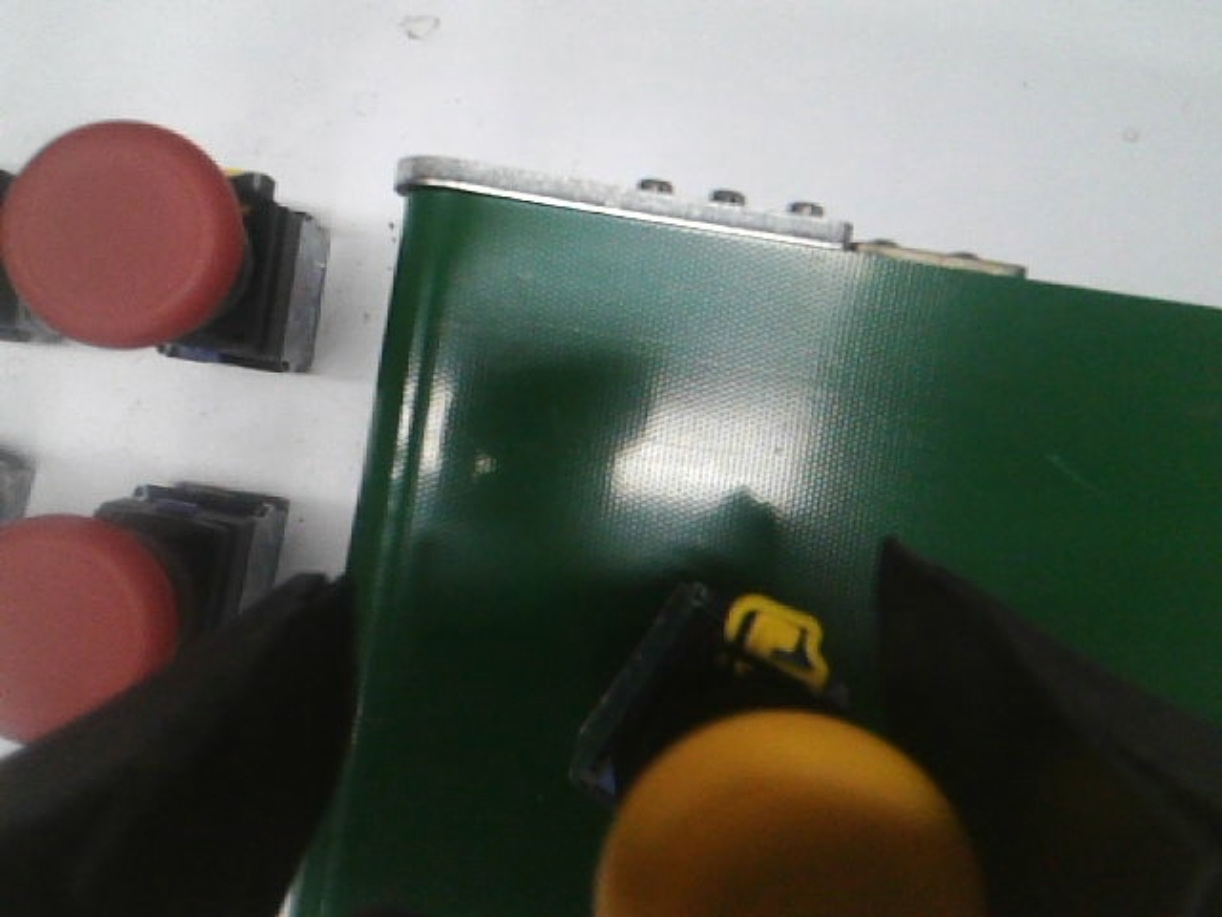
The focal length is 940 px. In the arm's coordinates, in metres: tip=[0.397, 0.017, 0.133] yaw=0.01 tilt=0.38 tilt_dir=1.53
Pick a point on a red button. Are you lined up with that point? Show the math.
Red button: pixel (125, 237)
Spot straight below the gripper: (596, 615)
Error right in the image ≈ -0.080 m
Error up in the image ≈ 0.061 m
Image right, in the arm's axes = (cos(yaw), sin(yaw)) = (cos(0.01), sin(0.01)) = (1.000, 0.010)
Image up, in the arm's axes = (-sin(yaw), cos(yaw)) = (-0.010, 1.000)
Move = error right * image right + error up * image up = -0.080 * (1.000, 0.010) + 0.061 * (-0.010, 1.000) = (-0.081, 0.060) m
New position = tip + move = (0.397, 0.017) + (-0.081, 0.060) = (0.316, 0.077) m
Distance to move = sqrt((-0.081)^2 + 0.060^2) = 0.101 m
Lined up (within 0.02 m)? 0.101 >= 0.02, so no
